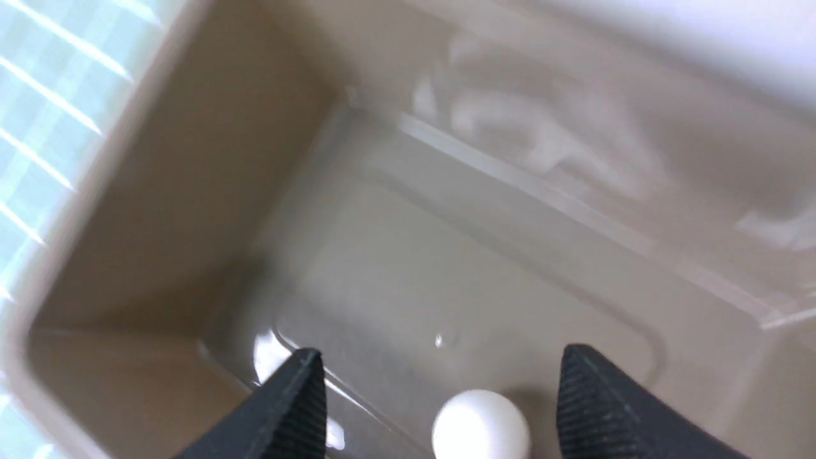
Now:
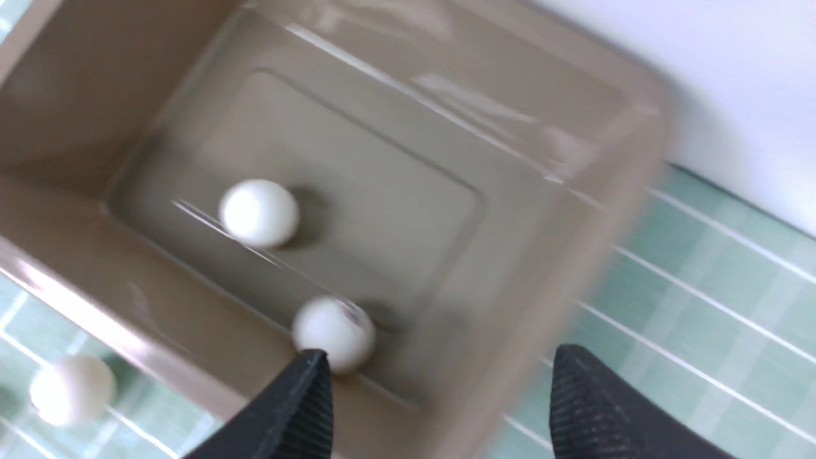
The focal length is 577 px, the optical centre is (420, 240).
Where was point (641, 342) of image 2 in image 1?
out of view
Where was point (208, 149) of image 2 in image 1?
[313, 275]
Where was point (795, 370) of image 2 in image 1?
out of view
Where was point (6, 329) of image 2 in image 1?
out of view
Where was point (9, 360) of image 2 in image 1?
out of view
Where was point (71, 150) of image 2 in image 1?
[159, 293]
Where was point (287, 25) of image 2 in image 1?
[402, 123]
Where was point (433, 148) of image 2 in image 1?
[590, 270]
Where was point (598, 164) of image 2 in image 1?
out of view
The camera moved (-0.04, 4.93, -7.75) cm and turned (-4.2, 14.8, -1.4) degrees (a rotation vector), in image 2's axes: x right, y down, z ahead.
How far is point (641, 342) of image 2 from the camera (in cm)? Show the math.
Same point in image 1: out of view, so can't triangulate
Estimated depth ≈ 32.0 cm
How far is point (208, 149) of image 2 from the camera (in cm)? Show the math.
Same point in image 1: (313, 275)
Lens distortion: small
Without the rotation = (313, 275) rotated by (4.2, -14.8, 1.4) degrees = (147, 229)
Parallax in y = 229 − 149 = 80 px
Pixels from centre = 229 − 240 = -11 px
Depth = (focal length × move down − pixels from centre × move ahead) ÷ parallax = (577 × 4.93 − (-11) × (-7.75)) ÷ 80 = (2844.61 − 85.25) ÷ 80 = 2759.36 ÷ 80 = 34.5 cm
